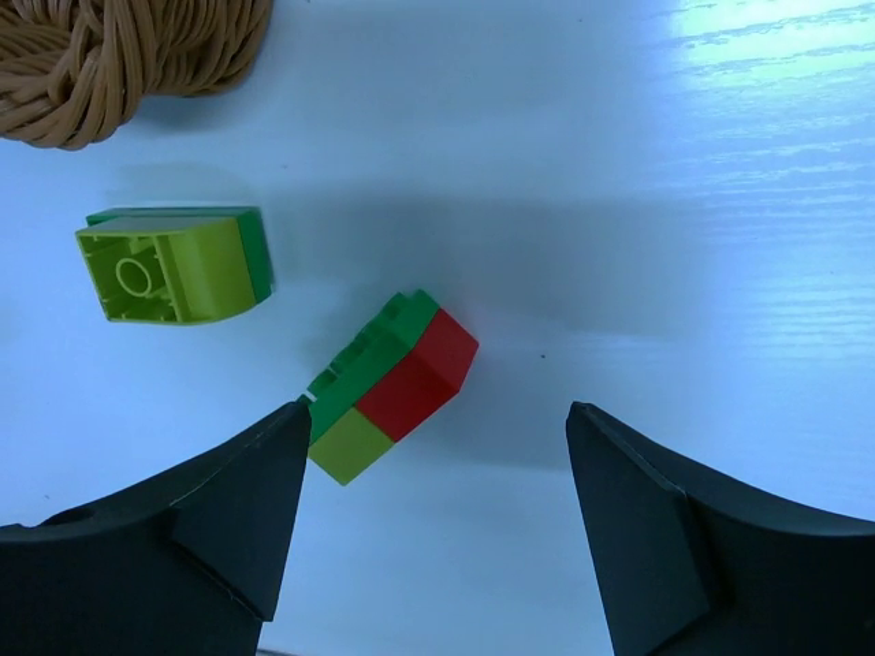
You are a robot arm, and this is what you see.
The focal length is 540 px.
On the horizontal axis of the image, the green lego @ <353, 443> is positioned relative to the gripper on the left.
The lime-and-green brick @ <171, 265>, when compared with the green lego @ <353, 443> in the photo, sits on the left.
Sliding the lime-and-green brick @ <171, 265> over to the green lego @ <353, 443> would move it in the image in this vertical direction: down.
